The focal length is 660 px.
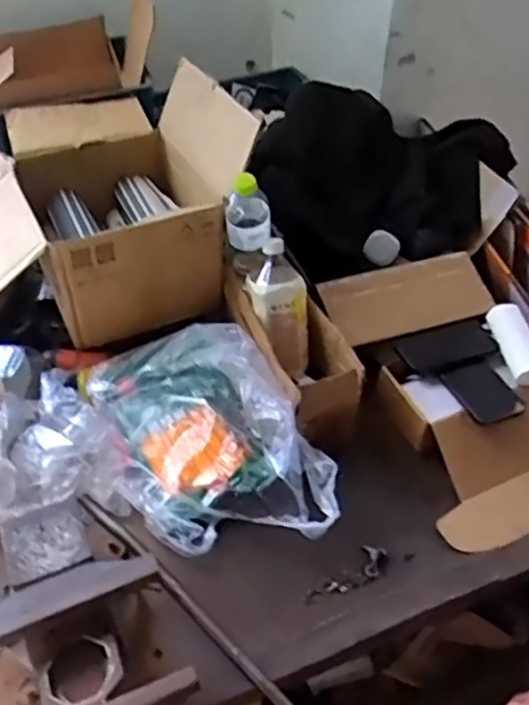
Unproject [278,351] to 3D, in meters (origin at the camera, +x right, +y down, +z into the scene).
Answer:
(0.021, -0.002, 1.023)

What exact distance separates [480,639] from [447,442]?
588 millimetres

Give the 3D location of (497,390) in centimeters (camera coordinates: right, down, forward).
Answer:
(35.4, 5.7, 102.7)

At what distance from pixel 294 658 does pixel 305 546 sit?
14.9 centimetres

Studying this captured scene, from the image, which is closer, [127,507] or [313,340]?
[127,507]

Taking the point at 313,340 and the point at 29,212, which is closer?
the point at 29,212

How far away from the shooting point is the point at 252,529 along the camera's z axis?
2.957 ft

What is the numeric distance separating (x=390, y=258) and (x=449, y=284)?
10.9cm

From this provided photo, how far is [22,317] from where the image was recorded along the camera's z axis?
3.840 ft

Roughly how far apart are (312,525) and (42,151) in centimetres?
78.3

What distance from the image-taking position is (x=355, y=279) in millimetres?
1121

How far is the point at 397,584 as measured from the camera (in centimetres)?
87.1

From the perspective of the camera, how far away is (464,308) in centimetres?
114.8

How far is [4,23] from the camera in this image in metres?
1.44

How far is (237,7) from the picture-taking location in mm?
1743

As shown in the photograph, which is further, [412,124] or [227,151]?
[412,124]

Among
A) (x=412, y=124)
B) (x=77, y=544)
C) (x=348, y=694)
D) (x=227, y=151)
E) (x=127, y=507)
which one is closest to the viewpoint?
(x=77, y=544)

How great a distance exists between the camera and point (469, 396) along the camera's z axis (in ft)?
3.29

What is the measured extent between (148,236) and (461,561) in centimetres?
63.0

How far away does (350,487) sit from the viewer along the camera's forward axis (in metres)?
0.95

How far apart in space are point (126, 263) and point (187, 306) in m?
0.14

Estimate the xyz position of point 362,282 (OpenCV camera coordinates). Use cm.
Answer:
(16.5, -11.8, 112.3)

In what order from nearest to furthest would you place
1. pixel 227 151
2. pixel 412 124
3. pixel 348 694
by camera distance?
pixel 227 151 < pixel 348 694 < pixel 412 124
